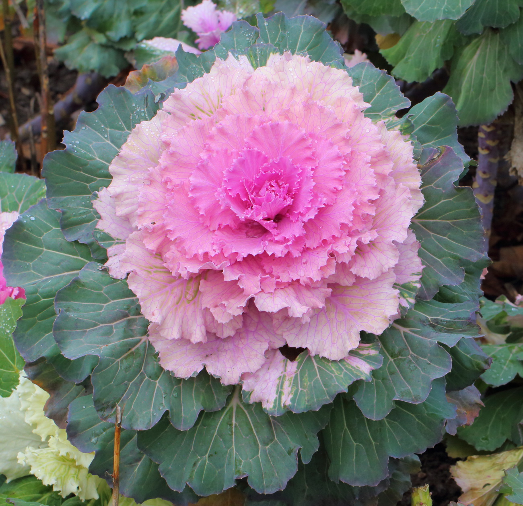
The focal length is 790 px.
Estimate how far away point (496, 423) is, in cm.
60.5
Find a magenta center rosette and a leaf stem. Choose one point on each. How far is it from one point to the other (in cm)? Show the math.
Magenta center rosette: pixel (261, 220), depth ~ 42.0 cm
Leaf stem: pixel (486, 170), depth ~ 71.1 cm
Offset in the image plane ~ 21.0 cm
Depth offset = 71.1 - 42.0 = 29.1 cm
Total distance = sqrt(offset in the image plane**2 + depth offset**2) = sqrt(21.0**2 + 29.1**2) = 35.9 cm
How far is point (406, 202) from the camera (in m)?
0.42
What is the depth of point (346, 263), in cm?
41.6
